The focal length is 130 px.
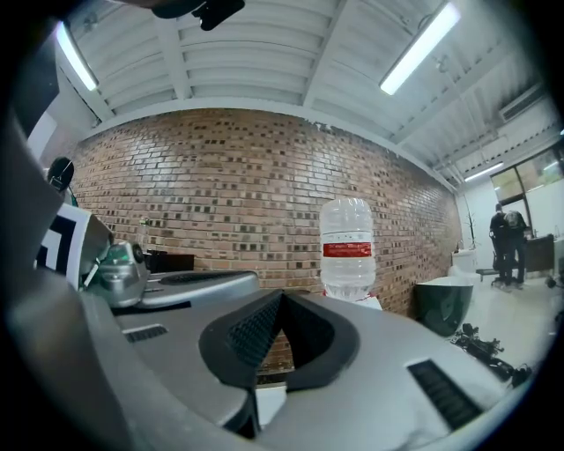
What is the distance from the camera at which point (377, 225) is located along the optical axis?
3.632ft

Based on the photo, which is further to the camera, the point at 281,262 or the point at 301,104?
the point at 301,104

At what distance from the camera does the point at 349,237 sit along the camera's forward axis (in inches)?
18.25

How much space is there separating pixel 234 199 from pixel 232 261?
41.8 centimetres

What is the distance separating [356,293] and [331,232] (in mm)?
258

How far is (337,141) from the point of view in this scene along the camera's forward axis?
1.229 m

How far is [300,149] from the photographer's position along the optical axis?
3.585ft

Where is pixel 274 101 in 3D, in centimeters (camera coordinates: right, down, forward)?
(-8.3, -135.6, 119.0)

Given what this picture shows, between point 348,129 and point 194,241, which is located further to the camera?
point 348,129

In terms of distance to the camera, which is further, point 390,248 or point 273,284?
point 390,248

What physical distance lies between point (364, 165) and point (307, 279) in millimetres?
1297

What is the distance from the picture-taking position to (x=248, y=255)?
0.831m

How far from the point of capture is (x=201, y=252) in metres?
0.773

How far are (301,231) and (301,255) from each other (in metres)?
0.175

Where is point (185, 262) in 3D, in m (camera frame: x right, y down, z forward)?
(-0.536, 0.229, 0.626)

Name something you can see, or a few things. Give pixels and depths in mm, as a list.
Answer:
- bottle (347, 247): 458 mm

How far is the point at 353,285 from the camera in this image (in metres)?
0.433

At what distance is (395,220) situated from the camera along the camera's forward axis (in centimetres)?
118.3
